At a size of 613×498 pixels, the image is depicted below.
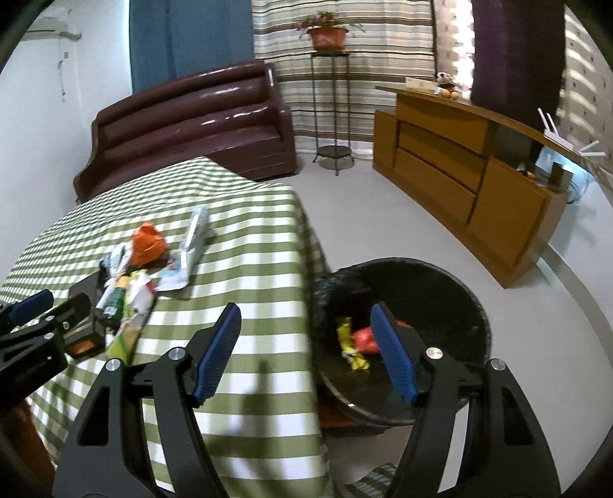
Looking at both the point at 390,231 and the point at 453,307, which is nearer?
the point at 453,307

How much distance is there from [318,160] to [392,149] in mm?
718

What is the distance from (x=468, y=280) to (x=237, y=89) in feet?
7.041

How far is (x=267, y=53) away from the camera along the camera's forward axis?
1.604 meters

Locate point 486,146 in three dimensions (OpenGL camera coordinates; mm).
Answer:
(720, 401, -686)

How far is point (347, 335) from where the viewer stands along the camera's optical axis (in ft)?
0.962

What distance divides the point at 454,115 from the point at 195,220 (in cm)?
108.4

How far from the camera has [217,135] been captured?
5.574 ft

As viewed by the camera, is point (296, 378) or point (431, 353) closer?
point (431, 353)

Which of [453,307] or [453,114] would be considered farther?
[453,114]

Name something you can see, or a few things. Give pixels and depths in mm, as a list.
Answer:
- cabinet [441, 184]: 1060 mm
- bin [441, 284]: 281 mm

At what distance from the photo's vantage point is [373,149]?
1.636 m

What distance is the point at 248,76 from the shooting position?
1.645 meters

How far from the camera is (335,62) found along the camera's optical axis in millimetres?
1407

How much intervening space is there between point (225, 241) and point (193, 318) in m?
0.093

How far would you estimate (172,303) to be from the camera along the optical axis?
174 millimetres

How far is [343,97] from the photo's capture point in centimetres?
158.6

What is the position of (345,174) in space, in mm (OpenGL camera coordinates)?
(282, 541, -1698)
